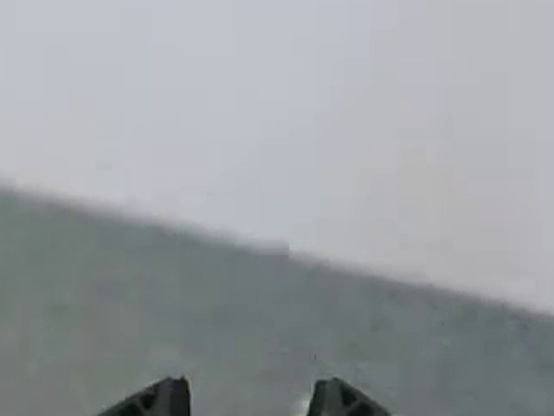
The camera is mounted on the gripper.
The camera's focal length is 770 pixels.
| the spot at pixel (x=183, y=7) camera range | 43.3 cm |
| the spot at pixel (x=180, y=247) z-depth | 46.3 cm |
| farthest of the spot at pixel (x=163, y=72) and the spot at pixel (x=241, y=406) | the spot at pixel (x=163, y=72) |
| the spot at pixel (x=60, y=346) depth | 39.7 cm |
| camera range to the spot at pixel (x=67, y=326) | 40.6 cm |
| the spot at pixel (x=77, y=62) distance from lens | 46.4 cm |
| dist the spot at pixel (x=241, y=406) to the spot at pixel (x=67, y=326) | 10.3 cm |
